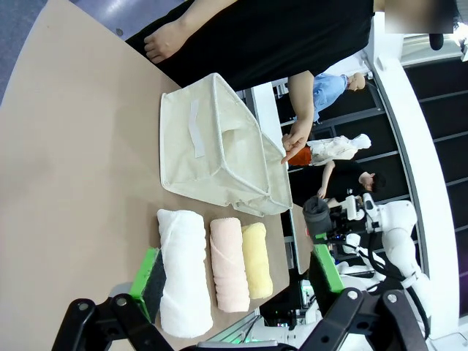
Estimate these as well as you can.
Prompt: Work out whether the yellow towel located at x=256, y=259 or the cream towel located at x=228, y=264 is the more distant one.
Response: the yellow towel

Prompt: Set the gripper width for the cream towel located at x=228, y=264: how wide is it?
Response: 7.5 cm

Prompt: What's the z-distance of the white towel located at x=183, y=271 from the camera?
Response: 38.8 cm

